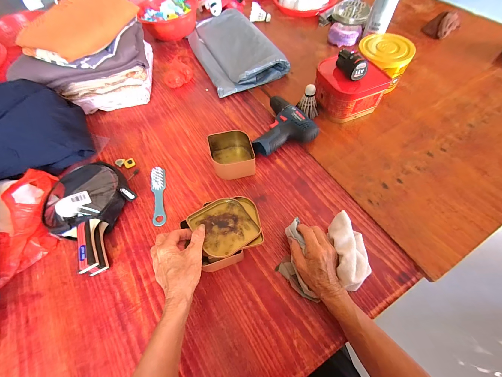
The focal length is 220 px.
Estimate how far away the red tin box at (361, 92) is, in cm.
56.7
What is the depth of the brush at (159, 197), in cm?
50.1
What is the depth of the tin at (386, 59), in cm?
60.2
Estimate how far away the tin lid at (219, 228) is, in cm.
38.7
